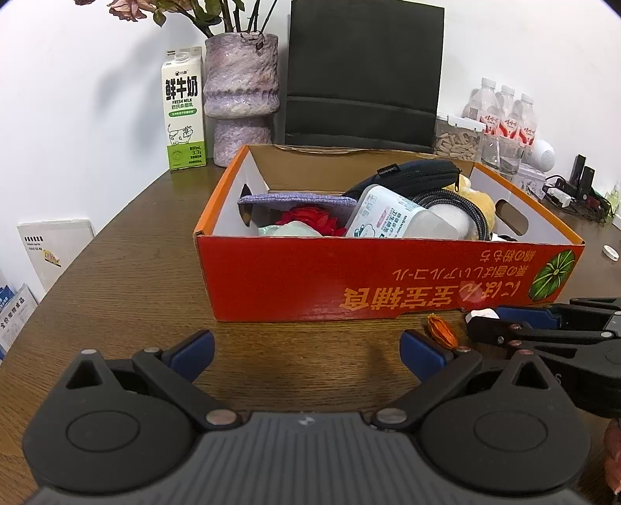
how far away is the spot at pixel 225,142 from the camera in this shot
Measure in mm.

About 469 millimeters.

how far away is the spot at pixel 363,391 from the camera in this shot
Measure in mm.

About 158 millimeters.

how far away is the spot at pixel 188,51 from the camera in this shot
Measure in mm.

About 404 millimeters.

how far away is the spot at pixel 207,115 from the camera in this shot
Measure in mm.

About 438 millimeters.

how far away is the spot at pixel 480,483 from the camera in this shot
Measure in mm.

About 33 millimeters.

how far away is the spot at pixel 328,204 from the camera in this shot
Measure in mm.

About 242 millimeters.

